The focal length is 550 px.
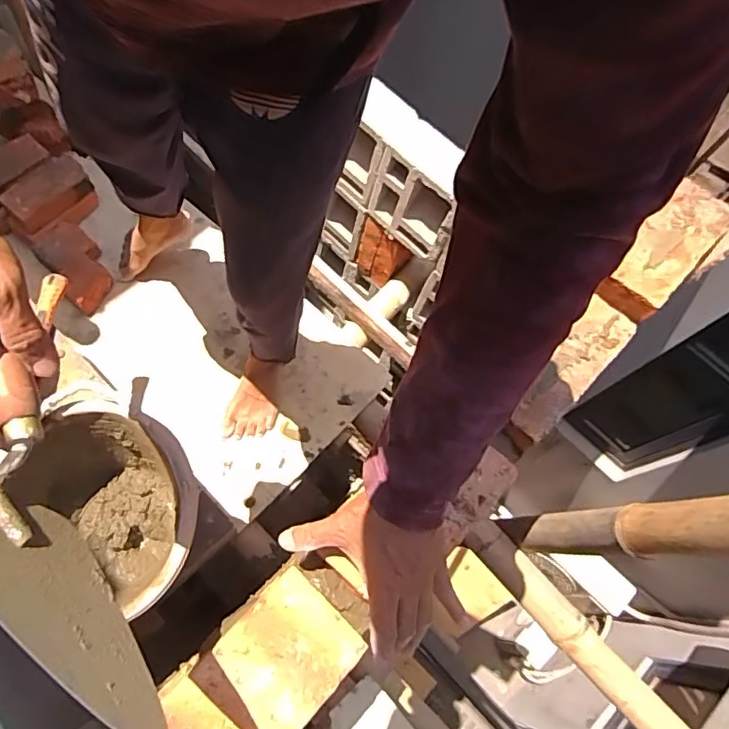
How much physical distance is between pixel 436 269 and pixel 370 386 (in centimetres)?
29.7

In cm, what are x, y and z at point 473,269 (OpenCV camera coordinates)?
(7.1, -6.2, 38.9)

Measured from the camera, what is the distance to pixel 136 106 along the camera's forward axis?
0.631m

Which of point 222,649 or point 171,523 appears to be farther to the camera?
point 171,523

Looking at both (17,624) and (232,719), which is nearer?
(17,624)

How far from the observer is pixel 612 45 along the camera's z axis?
0.232 meters

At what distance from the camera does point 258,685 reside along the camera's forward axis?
1.407ft

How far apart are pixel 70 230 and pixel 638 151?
3.981ft

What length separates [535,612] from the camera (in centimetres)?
103.9

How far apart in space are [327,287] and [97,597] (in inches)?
41.17

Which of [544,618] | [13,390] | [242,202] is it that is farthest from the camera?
[544,618]

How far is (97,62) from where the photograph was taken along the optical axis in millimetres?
581

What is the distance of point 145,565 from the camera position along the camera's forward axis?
0.689 m

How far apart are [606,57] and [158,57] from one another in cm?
39.5

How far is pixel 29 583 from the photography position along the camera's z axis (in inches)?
10.86

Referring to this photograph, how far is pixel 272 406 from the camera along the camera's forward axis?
1.093 meters

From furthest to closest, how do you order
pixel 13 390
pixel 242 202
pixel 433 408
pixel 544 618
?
pixel 544 618, pixel 242 202, pixel 433 408, pixel 13 390

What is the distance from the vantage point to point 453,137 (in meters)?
1.153

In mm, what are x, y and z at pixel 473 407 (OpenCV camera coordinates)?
(73, 31, 391)

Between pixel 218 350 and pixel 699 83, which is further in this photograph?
pixel 218 350

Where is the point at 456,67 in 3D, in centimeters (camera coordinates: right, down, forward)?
(16.0, -54.2, 109.6)

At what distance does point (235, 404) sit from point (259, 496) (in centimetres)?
19.3

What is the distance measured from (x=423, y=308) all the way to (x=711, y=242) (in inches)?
26.97
